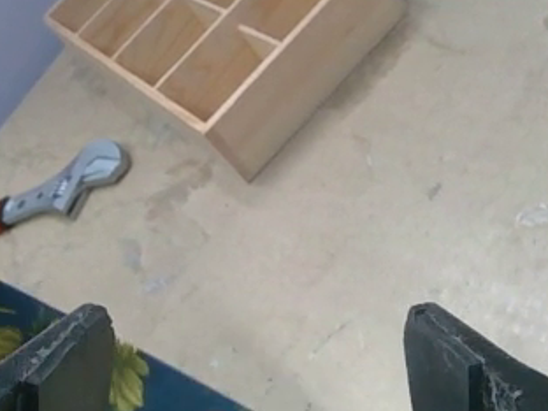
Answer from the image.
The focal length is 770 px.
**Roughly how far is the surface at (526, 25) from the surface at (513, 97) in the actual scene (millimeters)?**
55 millimeters

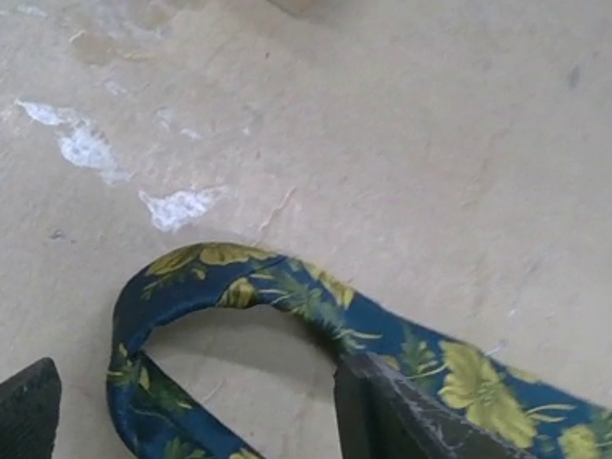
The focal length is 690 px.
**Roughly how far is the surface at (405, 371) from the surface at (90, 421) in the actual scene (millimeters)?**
106 millimeters

